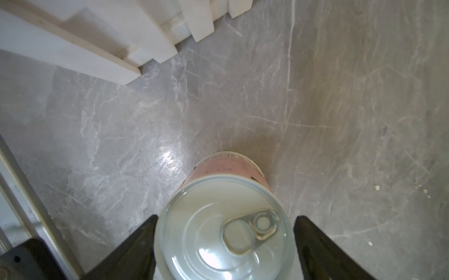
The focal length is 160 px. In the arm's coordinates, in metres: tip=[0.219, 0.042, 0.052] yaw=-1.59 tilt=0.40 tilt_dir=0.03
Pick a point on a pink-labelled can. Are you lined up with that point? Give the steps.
Pink-labelled can: at (226, 232)
Spot straight below the gripper: (225, 224)
Offset right in the picture ≈ 0.000 m
Offset up in the picture ≈ 0.002 m
Picture right, in the arm's axes = (cos(yaw), sin(yaw)) = (cos(-1.59), sin(-1.59)) = (-0.019, -1.000)
Picture up, in the arm's axes = (-sin(yaw), cos(yaw)) = (1.000, -0.019)
Move = offset right × picture right + offset up × picture up = 0.000 × (-0.019, -1.000) + 0.002 × (1.000, -0.019) = (0.002, 0.000) m
New position = tip + move = (0.219, 0.042) + (0.002, 0.000) = (0.221, 0.042) m
Distance to move = √(0.002² + 0.000²) = 0.002 m
Lined up (within 0.02 m)? 0.002 < 0.02, so yes
